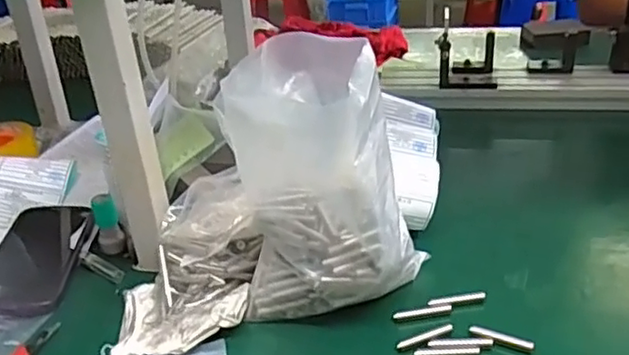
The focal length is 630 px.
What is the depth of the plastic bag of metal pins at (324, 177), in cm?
50.3
